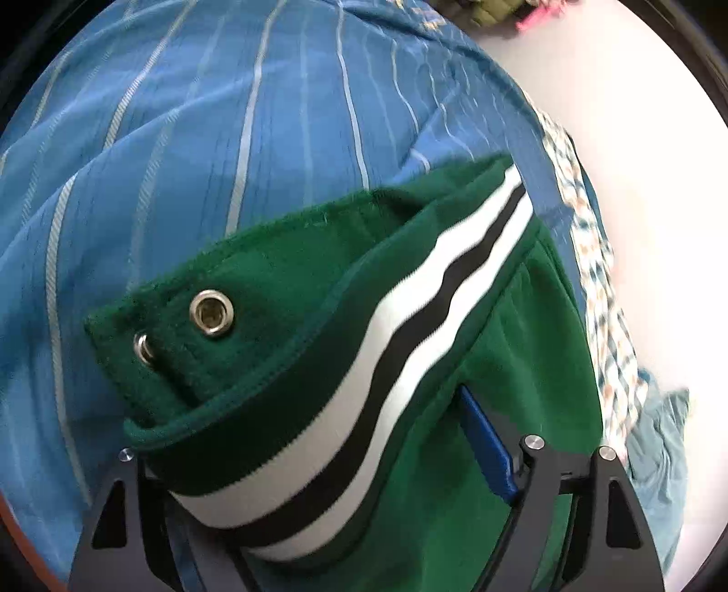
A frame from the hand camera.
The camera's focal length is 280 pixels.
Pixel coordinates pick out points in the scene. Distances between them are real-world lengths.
range the spot at pixel [464, 533] to the spot at pixel [599, 246] = 101.2 cm
camera depth of the spot at pixel [519, 456] = 6.7 cm
the spot at pixel [541, 122] depth from viewpoint = 51.5 cm
estimated depth of the spot at pixel [464, 533] = 9.2 cm
estimated 3D distance, the spot at pixel [519, 456] to the spot at pixel [541, 122] = 82.0 cm
